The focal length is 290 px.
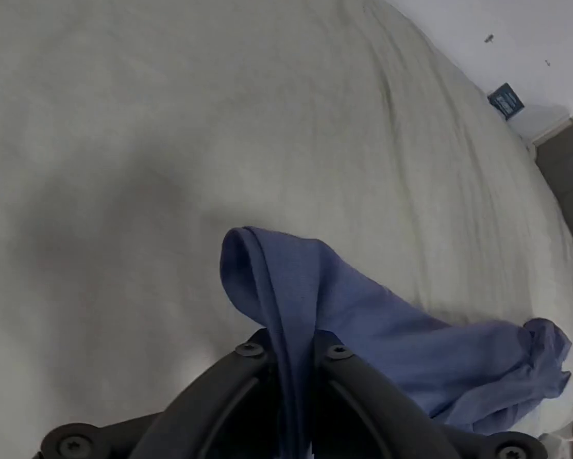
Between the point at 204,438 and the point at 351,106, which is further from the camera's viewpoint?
the point at 351,106

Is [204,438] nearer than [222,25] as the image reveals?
Yes

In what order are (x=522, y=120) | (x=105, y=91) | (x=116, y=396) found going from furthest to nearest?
(x=522, y=120)
(x=105, y=91)
(x=116, y=396)

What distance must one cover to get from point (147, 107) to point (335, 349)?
200mm

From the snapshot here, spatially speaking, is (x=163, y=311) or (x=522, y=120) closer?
(x=163, y=311)

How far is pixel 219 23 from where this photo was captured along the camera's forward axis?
0.26 metres

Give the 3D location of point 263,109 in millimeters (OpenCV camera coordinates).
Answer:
(-22, -107, 246)

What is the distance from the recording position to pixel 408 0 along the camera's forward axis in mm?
762

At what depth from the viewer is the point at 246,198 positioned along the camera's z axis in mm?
209

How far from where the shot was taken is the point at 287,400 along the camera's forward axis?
0.296ft

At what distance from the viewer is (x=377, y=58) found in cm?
42.1

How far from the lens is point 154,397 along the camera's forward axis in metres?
0.14

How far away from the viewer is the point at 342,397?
7.1 centimetres

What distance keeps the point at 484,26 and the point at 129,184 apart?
4.087ft

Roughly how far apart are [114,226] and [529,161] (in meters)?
1.36

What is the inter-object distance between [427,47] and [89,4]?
2.886 feet

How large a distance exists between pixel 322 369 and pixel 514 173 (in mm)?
891

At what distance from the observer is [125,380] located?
0.13 metres

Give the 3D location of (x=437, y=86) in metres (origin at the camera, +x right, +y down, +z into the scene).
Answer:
(0.339, -0.317, 0.550)

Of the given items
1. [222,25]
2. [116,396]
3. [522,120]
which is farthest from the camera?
[522,120]

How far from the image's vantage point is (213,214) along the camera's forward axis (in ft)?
0.63

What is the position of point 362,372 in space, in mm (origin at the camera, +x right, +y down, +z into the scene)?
(22, 42, 78)

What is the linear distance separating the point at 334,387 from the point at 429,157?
1.288 ft
